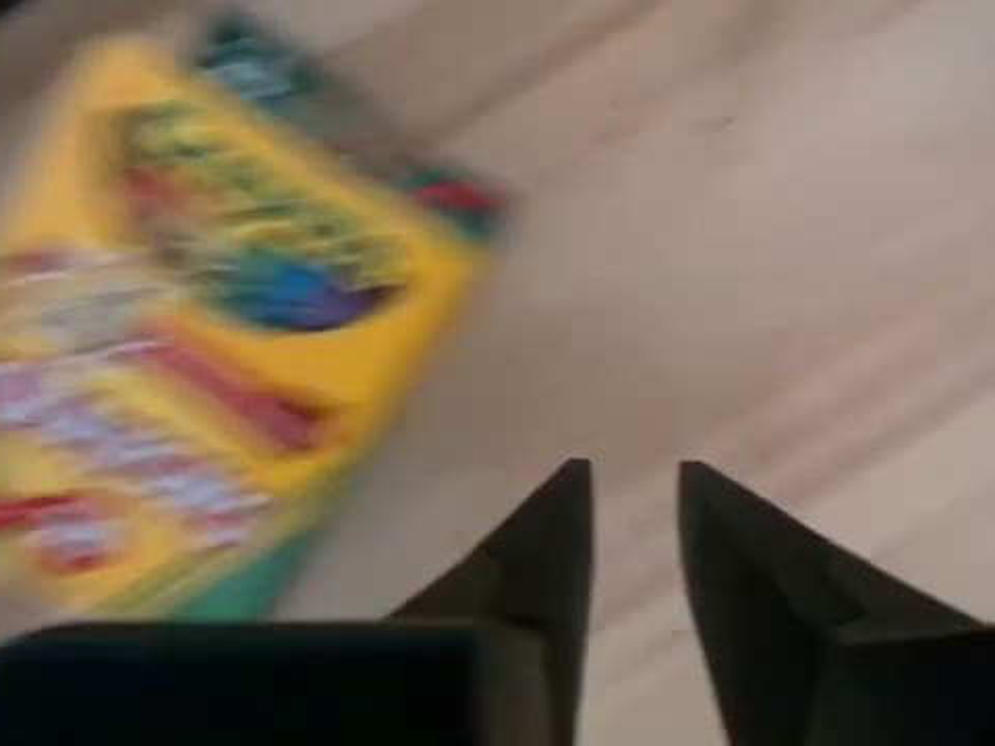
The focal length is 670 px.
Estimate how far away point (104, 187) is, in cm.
14.0
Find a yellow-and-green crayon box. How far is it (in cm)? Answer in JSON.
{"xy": [179, 330], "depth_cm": 14.5}
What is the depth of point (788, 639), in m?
0.063
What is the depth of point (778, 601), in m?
0.065
